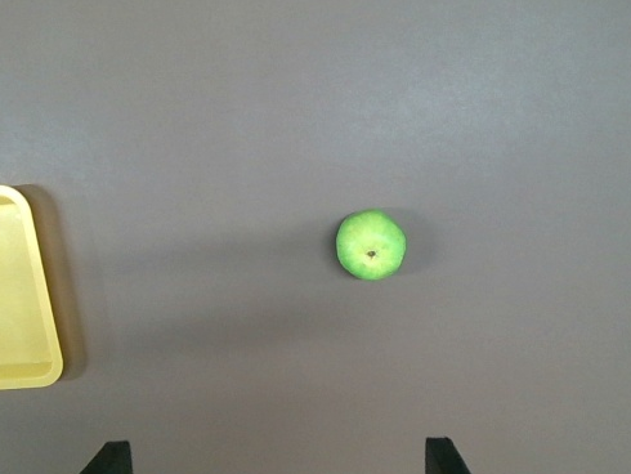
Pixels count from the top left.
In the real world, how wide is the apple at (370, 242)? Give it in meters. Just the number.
0.073
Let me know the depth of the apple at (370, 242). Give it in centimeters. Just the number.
53.2
